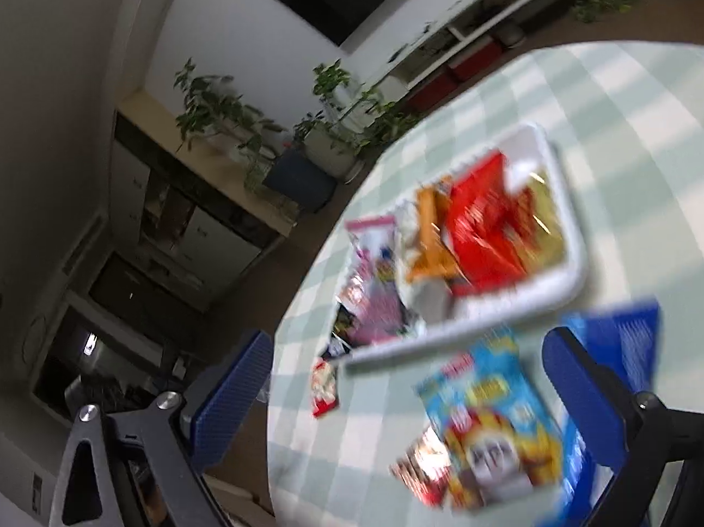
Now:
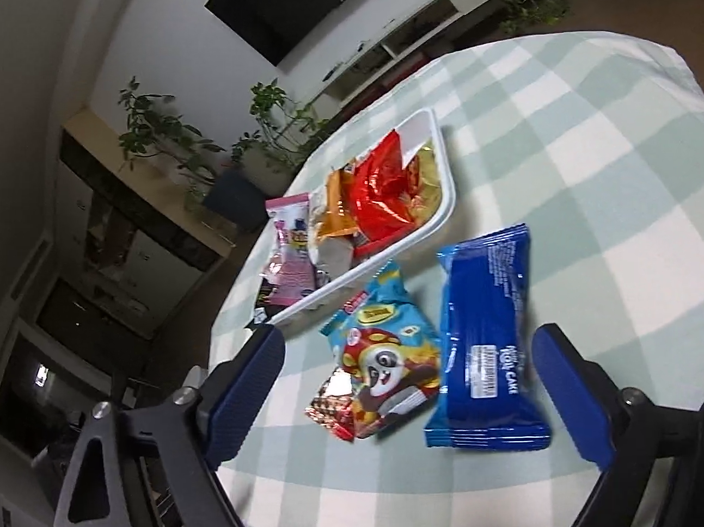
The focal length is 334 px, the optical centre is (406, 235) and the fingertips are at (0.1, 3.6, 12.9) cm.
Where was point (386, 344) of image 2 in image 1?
[497, 429]
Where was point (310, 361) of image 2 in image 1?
[392, 406]
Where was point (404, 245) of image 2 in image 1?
[518, 307]
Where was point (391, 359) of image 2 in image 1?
[502, 447]
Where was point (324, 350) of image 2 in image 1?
[411, 401]
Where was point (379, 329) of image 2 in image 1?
[490, 410]
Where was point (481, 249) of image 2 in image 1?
[612, 330]
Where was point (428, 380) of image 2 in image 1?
[538, 470]
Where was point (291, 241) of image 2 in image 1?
[376, 274]
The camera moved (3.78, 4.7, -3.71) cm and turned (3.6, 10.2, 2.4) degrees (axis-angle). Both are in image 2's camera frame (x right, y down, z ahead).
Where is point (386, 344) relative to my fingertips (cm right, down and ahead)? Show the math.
In image 1: (497, 429)
Lens distortion: too large to triangulate
Estimated depth ≈ 18.5 cm
Right of the camera ≈ -1.2 cm
Down from the camera ≈ 6.3 cm
Offset = (right, down, depth) - fingertips = (-1.2, 6.3, 18.5) - (0.1, 3.6, 12.9) = (-1.3, 2.7, 5.6) cm
Would the fingertips close on that exact spot? no
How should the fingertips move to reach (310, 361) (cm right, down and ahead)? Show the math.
In image 1: (392, 406)
Lens distortion: too large to triangulate
Estimated depth ≈ 27.8 cm
Right of the camera ≈ -8.7 cm
Down from the camera ≈ 11.4 cm
Offset = (right, down, depth) - fingertips = (-8.7, 11.4, 27.8) - (0.1, 3.6, 12.9) = (-8.8, 7.8, 14.9) cm
Would the fingertips close on that exact spot? no
